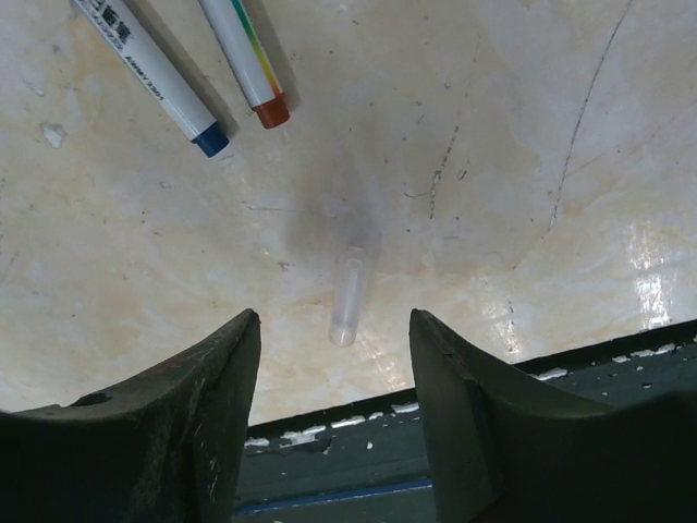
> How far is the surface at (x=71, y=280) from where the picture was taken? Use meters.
0.18 meters
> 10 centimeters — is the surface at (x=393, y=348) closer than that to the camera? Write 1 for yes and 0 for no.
0
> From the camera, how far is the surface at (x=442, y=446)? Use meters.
0.10 meters
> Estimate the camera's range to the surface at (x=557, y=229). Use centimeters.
14 centimeters
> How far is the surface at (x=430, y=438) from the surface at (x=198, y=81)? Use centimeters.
12 centimeters
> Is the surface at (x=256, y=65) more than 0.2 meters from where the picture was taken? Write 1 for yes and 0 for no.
0
